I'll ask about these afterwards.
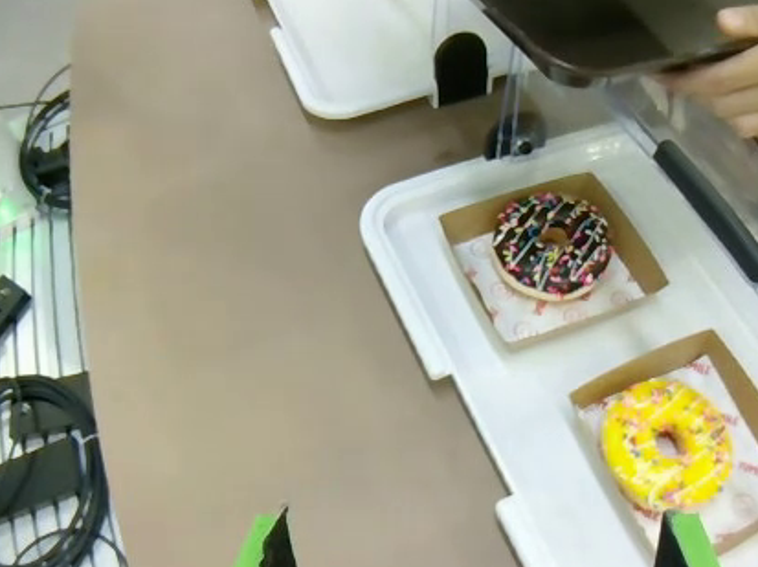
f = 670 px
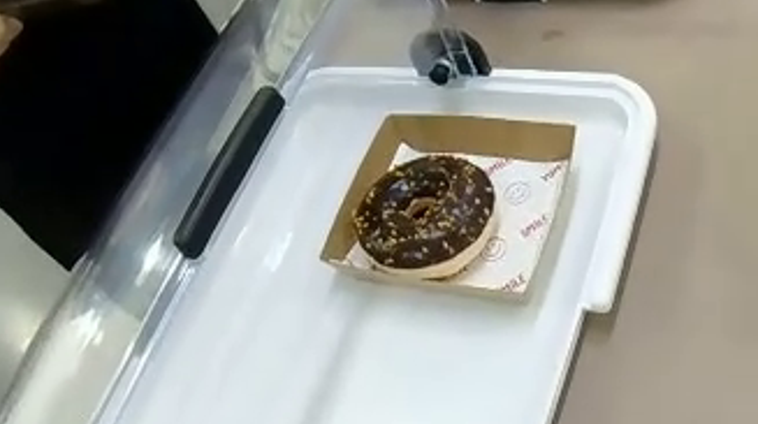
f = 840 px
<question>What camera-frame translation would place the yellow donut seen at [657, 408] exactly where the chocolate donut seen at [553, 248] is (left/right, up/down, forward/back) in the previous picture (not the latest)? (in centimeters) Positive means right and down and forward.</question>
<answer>[-6.2, -11.7, +7.0]</answer>
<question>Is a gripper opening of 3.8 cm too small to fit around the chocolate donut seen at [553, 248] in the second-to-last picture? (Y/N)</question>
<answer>Y</answer>
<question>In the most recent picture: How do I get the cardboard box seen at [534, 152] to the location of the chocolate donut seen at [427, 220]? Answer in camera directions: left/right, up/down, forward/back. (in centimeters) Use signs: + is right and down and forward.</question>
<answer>[-7.6, +4.8, -4.0]</answer>
